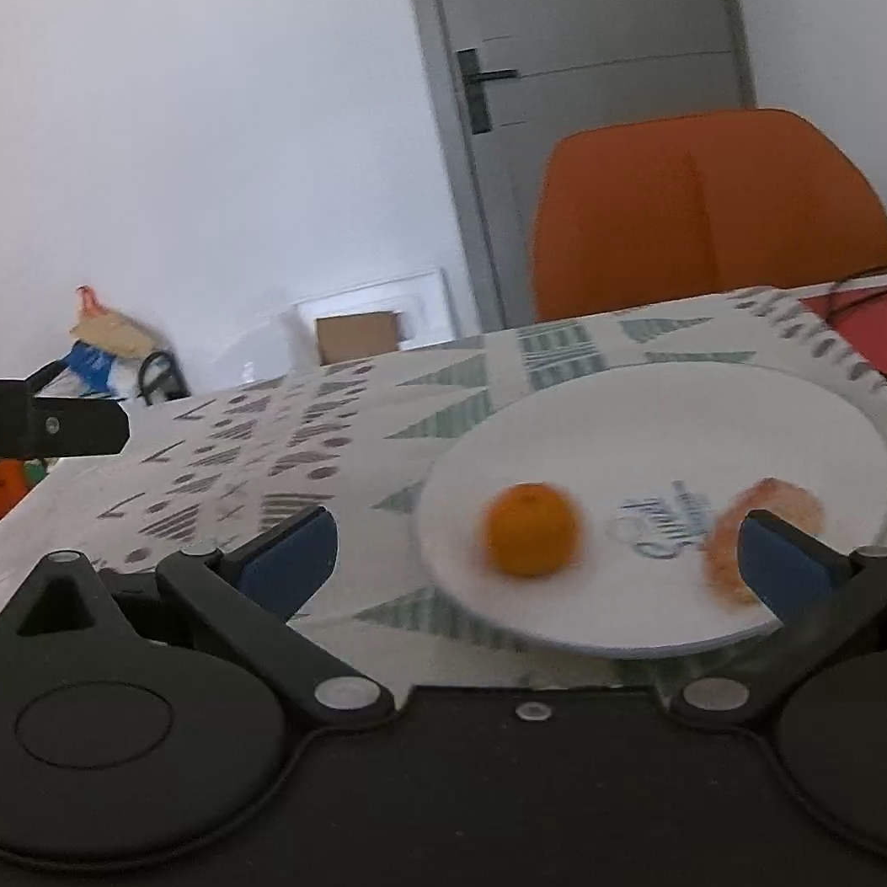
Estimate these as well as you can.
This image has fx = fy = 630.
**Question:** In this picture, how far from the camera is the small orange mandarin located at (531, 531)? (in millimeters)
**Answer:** 251 mm.

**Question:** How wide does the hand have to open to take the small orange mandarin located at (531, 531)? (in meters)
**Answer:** 0.043 m.

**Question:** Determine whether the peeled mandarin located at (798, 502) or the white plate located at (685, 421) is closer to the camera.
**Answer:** The peeled mandarin.

